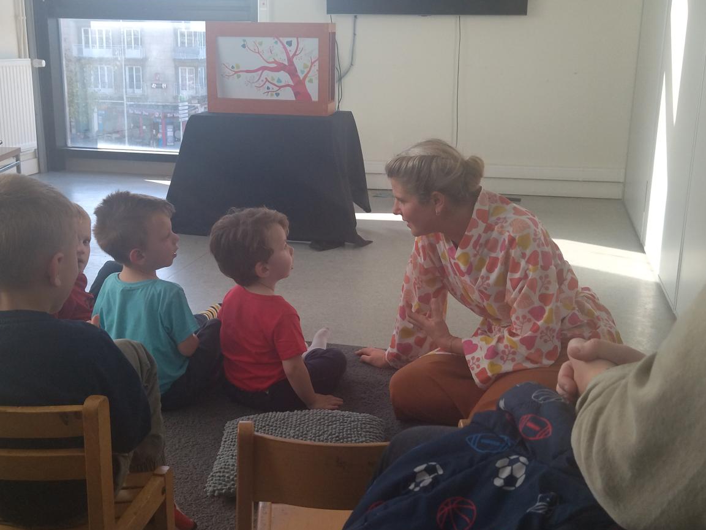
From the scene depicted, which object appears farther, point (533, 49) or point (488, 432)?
point (533, 49)

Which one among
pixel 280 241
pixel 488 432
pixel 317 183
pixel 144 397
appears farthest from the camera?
pixel 317 183

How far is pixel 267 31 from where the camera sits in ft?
14.1

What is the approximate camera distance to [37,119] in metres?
6.21

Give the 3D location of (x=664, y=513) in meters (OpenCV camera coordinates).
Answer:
(0.24, 0.19, 0.66)

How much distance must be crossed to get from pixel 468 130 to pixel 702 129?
2874mm

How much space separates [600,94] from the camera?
5.73m

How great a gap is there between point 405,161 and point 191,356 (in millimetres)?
857

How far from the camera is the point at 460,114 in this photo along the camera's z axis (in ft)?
19.3

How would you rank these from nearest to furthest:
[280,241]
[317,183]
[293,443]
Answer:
[293,443] < [280,241] < [317,183]

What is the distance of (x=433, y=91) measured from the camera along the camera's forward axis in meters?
5.85

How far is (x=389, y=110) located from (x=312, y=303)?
2.80m

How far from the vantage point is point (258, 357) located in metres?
2.40

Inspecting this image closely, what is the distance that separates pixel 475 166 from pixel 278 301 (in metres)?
0.67

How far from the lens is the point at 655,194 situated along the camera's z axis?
419 cm

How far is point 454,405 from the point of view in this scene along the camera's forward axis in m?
2.27

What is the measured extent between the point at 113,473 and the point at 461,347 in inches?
42.8

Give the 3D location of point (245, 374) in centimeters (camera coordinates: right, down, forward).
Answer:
(-31, 32, 243)

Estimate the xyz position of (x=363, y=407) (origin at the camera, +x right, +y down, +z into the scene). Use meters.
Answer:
(0.03, 0.42, 2.51)

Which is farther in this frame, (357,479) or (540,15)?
(540,15)

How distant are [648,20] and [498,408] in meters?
4.76

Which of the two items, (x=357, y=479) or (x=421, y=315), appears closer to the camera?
(x=357, y=479)

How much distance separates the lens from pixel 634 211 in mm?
5005
